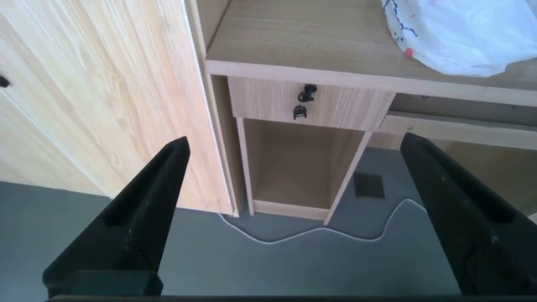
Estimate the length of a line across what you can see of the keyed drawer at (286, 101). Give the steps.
True span ≈ 27.4 cm
Opposite edges: (231, 96), (386, 111)
Span in pixels = √((386 - 231)² + (111 - 96)²) = 156 px
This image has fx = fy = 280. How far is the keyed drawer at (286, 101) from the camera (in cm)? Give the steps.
Depth = focal length · true span / span in pixels = 280 · 27.4 / 156 = 49.2 cm
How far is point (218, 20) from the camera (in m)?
0.467
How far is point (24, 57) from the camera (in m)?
0.468
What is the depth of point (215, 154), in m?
0.629
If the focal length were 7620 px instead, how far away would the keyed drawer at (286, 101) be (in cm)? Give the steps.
Depth = focal length · true span / span in pixels = 7620 · 27.4 / 156 = 1338.4 cm
